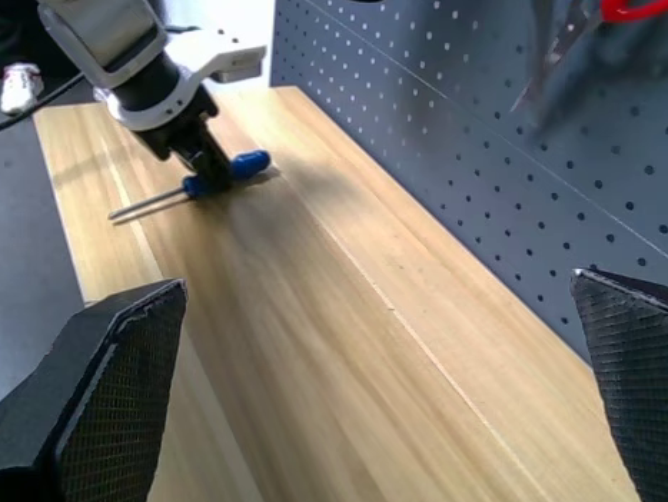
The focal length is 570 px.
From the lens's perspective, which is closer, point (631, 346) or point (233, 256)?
point (631, 346)

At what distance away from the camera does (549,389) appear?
1.199 ft

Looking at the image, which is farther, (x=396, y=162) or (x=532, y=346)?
(x=396, y=162)

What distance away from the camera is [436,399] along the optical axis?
34.8 centimetres

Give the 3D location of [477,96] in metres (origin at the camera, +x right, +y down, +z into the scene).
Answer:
(0.110, -0.119, 0.433)

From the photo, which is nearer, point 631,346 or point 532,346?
point 631,346

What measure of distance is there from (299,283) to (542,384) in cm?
18.1

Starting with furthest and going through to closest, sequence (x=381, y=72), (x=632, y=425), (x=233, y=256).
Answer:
1. (x=381, y=72)
2. (x=233, y=256)
3. (x=632, y=425)

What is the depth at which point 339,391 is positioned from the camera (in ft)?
1.126

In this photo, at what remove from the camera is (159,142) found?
431 mm

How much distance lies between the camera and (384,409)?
0.337 metres

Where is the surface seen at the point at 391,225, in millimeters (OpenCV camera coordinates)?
(50, -22, 492)

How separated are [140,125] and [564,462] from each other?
35.4cm

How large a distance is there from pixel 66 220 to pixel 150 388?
395 millimetres

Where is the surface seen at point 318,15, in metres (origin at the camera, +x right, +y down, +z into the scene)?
(-0.017, -0.260, 0.620)

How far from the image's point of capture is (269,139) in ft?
1.898

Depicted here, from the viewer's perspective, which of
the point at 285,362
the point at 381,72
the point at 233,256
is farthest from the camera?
the point at 381,72

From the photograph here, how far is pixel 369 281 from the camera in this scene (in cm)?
42.9

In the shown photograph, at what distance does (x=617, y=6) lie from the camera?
11.57 inches

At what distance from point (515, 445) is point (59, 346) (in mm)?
310

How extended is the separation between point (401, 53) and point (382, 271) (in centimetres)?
20.3

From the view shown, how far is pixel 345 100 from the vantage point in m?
0.605
